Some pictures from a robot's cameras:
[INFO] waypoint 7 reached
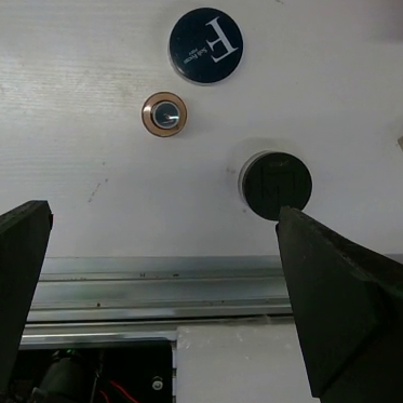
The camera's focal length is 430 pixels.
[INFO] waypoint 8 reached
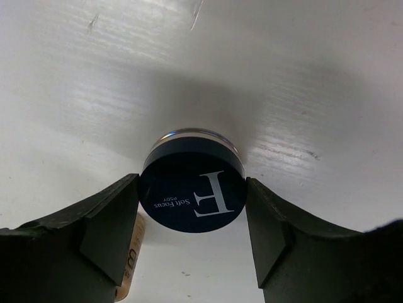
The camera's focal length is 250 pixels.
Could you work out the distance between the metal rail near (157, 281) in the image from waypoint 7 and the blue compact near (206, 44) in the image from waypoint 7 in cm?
~23cm.
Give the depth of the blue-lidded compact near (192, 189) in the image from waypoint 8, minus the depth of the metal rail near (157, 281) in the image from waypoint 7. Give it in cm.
-27cm.
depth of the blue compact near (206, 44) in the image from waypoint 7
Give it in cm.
~36cm.
